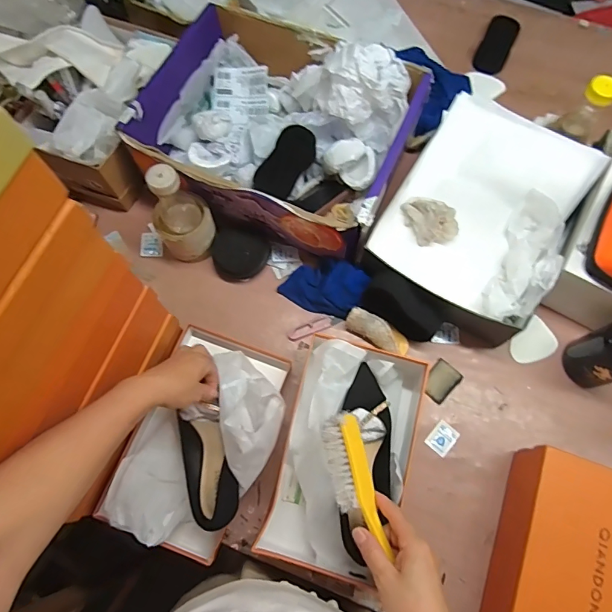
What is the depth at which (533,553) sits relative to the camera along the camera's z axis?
48.8cm

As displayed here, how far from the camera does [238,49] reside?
2.597 feet

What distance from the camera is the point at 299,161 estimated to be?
2.330ft

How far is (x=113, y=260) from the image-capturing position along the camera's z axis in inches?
17.48

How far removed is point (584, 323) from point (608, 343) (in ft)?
0.458

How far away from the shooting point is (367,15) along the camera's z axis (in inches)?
35.92

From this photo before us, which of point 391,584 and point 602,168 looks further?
point 602,168

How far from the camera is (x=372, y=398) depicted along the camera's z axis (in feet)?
2.026

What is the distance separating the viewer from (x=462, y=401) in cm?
64.7

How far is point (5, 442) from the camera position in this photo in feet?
1.210

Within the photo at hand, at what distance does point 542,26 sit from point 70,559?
1.677 metres

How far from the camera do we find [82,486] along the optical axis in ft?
1.258

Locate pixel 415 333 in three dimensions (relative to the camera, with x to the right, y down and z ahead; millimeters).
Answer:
(171, 43, 662)

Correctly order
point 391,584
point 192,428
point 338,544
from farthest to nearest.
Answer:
point 192,428 → point 338,544 → point 391,584

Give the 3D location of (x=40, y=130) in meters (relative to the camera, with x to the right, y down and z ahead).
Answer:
(-0.455, -0.300, 0.750)

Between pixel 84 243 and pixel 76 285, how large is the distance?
0.042 metres

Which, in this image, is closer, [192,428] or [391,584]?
[391,584]

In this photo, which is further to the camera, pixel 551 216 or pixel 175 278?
pixel 175 278

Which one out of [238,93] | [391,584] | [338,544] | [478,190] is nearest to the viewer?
[391,584]

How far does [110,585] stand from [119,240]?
2.986ft

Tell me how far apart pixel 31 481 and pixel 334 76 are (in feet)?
2.063

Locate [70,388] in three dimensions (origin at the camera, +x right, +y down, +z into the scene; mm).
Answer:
(-243, 86, 445)

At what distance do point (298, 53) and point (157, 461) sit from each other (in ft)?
2.278
